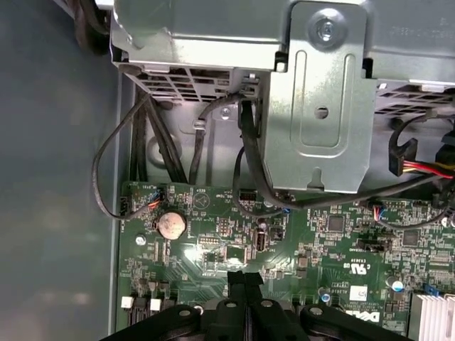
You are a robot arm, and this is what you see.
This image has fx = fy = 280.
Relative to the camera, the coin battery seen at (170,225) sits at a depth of 20 cm.
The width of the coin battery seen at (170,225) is 2 cm.
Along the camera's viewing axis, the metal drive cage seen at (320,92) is 13 cm out.
